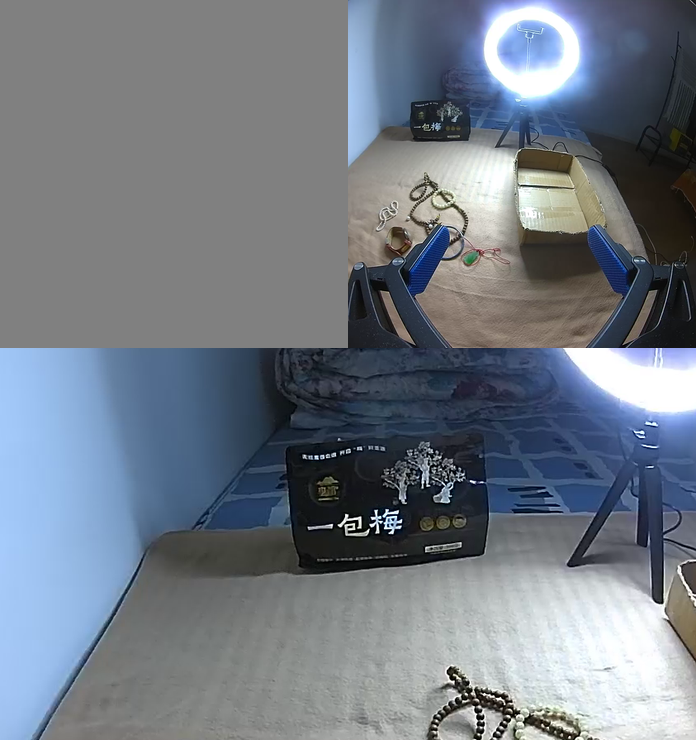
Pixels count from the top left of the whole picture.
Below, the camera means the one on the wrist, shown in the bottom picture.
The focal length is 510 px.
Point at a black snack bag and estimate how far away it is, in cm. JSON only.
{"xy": [387, 503], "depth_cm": 59.6}
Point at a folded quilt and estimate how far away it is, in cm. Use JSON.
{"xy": [416, 358], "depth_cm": 115.7}
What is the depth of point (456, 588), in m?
0.584
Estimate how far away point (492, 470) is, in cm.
93.9
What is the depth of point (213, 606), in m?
0.568
